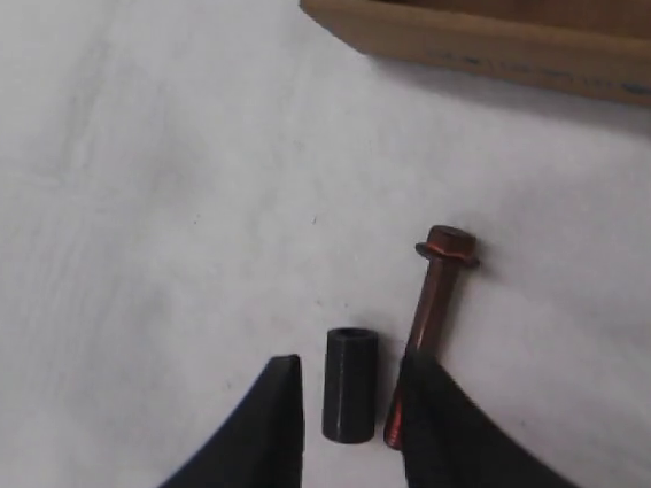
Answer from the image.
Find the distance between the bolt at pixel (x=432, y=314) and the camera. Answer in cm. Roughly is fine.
17 cm.
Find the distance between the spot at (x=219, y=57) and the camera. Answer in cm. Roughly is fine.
21 cm.
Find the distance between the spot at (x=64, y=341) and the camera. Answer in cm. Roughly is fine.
25 cm.
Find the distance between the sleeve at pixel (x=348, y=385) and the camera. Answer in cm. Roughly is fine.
18 cm.
